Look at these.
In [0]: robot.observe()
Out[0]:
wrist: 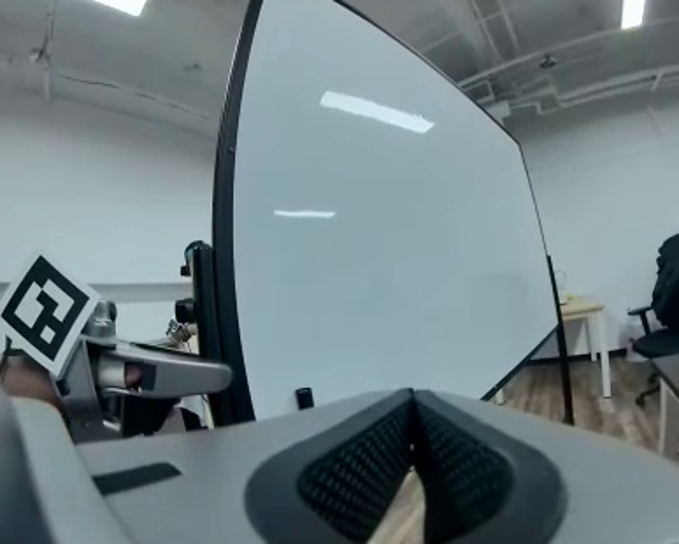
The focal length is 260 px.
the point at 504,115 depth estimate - 2.15 m
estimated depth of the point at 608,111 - 1.63 m
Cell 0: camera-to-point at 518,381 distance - 2.13 m
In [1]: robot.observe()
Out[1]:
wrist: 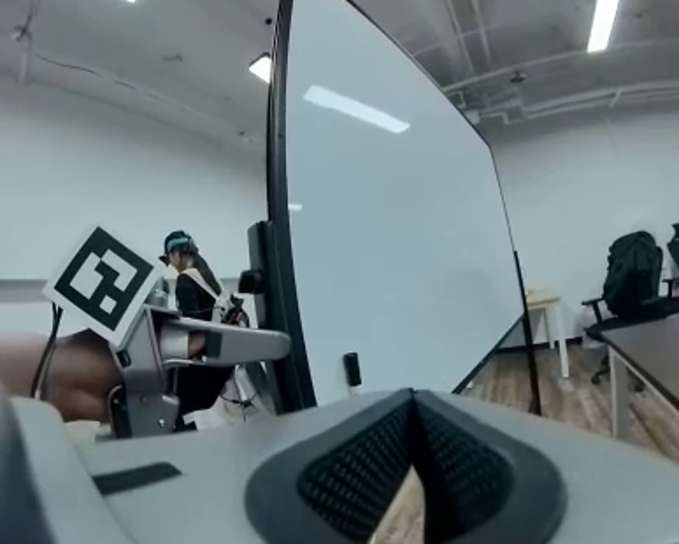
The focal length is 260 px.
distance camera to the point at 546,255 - 2.46 m
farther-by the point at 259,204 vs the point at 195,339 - 3.25 m
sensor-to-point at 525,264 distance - 2.63 m
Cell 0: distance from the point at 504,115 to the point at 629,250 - 2.00 m
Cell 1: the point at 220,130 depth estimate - 2.85 m
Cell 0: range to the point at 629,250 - 1.64 m
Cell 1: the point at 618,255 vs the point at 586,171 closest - the point at 618,255
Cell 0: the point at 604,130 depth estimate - 1.70 m
